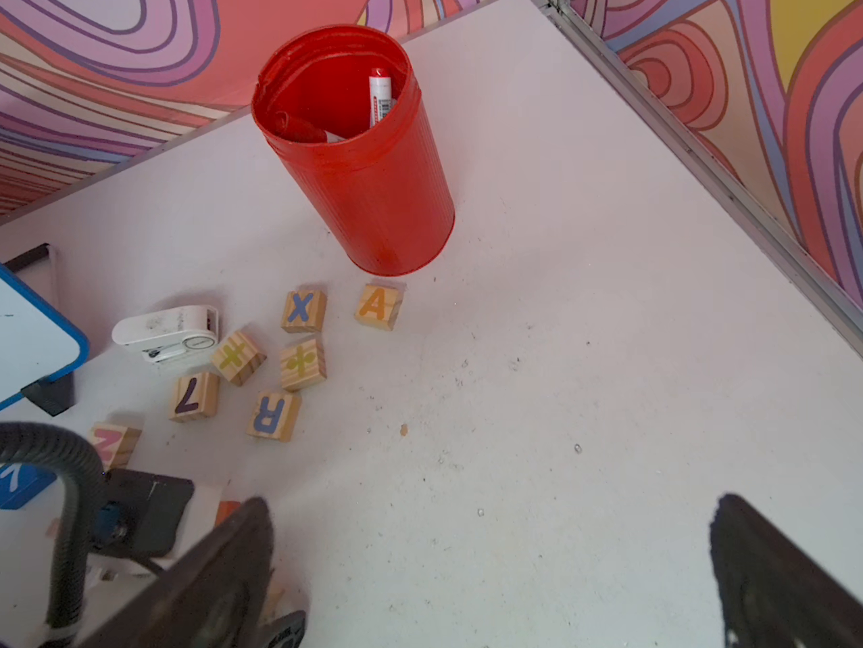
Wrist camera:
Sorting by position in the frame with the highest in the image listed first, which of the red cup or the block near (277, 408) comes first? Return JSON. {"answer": "the red cup"}
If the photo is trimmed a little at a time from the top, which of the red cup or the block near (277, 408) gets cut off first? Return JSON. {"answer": "the red cup"}
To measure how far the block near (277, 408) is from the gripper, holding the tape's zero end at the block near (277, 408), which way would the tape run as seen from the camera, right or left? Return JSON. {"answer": "right"}
